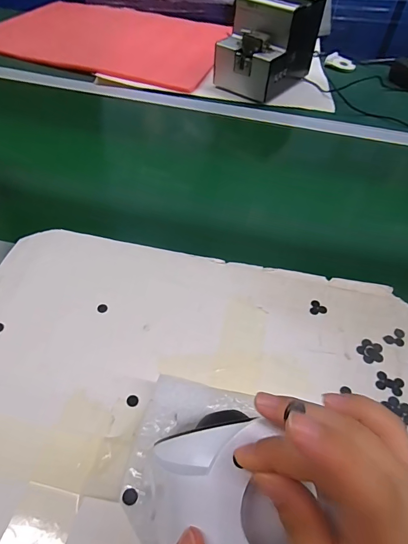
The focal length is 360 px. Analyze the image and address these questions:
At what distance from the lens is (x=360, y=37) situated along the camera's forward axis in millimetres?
970

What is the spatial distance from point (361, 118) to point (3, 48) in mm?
782

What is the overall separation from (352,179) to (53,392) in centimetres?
113.5

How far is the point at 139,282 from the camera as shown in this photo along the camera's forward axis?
402 millimetres

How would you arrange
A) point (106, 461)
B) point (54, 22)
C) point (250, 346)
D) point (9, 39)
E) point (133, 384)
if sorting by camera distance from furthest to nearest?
1. point (54, 22)
2. point (9, 39)
3. point (250, 346)
4. point (133, 384)
5. point (106, 461)

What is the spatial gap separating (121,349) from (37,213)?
1.118 metres

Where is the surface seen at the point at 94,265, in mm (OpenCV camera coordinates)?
(-125, -6, 414)

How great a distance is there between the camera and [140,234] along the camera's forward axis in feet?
4.504

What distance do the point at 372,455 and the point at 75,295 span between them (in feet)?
1.079

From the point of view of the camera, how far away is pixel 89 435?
0.979 feet

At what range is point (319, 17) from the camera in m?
0.732

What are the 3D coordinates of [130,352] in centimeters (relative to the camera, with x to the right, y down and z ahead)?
(-7.2, 7.9, 35.4)

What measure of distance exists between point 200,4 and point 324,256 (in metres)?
0.837

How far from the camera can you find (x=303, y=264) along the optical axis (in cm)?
130.0

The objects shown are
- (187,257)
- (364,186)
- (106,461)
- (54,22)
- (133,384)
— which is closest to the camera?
(106,461)

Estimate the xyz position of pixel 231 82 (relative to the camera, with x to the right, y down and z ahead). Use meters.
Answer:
(0.055, -0.373, 0.732)

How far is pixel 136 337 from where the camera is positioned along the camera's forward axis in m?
0.364

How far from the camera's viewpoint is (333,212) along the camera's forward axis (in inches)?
48.70

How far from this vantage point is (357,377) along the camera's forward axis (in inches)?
13.81

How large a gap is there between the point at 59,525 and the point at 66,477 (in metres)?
0.032

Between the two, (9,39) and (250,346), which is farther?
(9,39)

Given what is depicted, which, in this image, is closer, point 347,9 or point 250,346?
point 250,346

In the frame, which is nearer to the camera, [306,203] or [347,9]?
[347,9]
